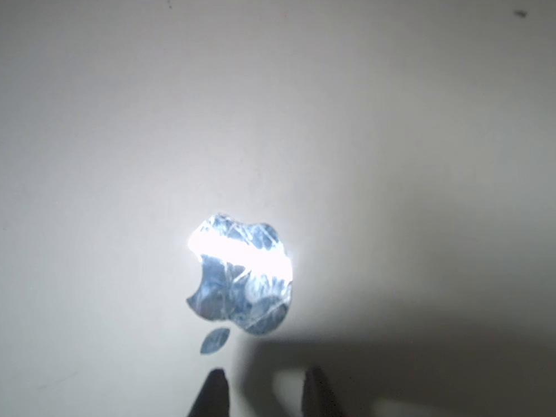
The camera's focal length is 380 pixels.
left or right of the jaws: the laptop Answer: right
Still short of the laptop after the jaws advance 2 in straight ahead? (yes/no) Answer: no
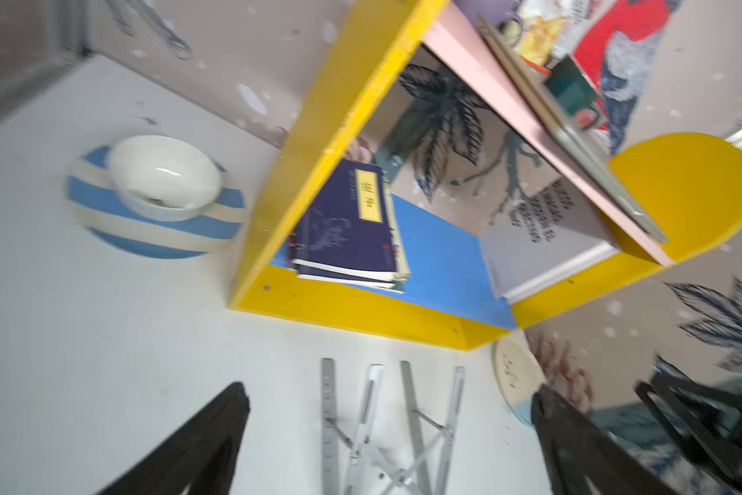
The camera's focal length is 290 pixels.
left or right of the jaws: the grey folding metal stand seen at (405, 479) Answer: right
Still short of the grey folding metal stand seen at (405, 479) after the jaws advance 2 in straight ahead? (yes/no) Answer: yes
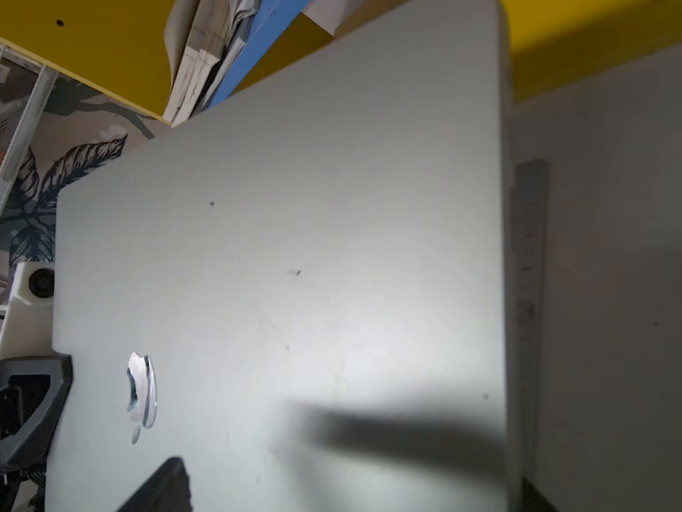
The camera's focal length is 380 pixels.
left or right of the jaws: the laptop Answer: left
